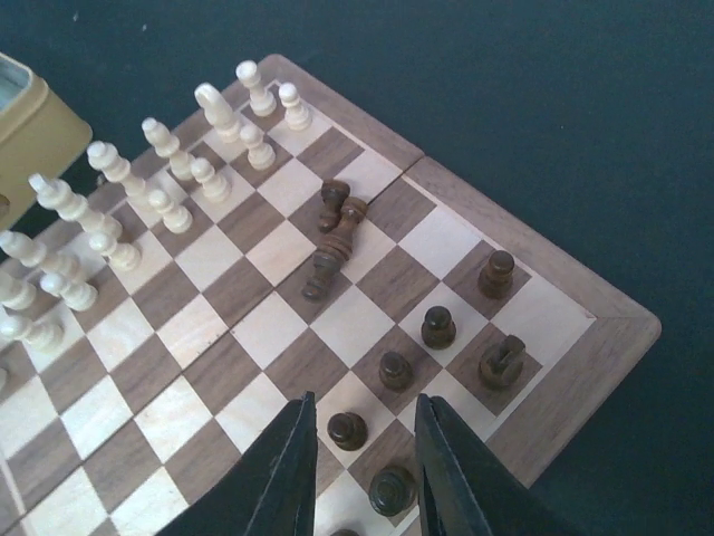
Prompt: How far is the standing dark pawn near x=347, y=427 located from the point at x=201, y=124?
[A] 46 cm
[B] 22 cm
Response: B

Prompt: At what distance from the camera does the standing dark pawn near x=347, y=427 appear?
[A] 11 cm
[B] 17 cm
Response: B

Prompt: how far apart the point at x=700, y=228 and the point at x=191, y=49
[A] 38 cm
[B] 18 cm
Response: A

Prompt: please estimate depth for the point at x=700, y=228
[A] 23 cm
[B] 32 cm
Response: A

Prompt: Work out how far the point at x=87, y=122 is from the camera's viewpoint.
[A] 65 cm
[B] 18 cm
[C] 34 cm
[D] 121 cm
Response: C

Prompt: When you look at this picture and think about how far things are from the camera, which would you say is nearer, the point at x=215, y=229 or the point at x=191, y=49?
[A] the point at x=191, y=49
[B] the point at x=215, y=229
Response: B

